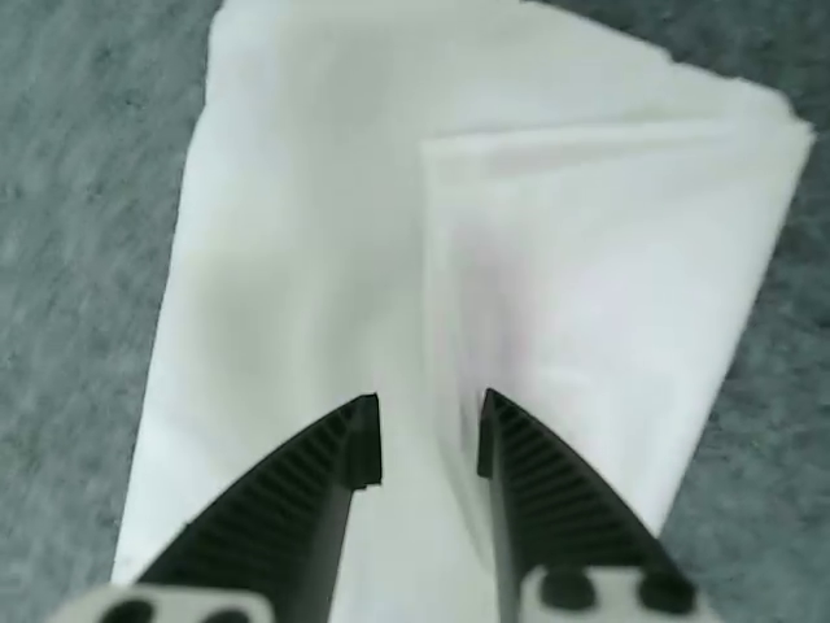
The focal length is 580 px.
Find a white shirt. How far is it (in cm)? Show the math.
Position in the image: (300, 195)
Edge pixels: (171, 263), (725, 368)
Size in pixels = √((725 - 171)² + (368 - 263)²) = 564 px
Real size ≈ 14.8 cm
Depth = focal length × real size / size in pixels = 580 × 14.8 / 564 = 15.2 cm
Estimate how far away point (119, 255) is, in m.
0.170
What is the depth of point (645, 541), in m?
0.086
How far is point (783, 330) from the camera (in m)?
0.139
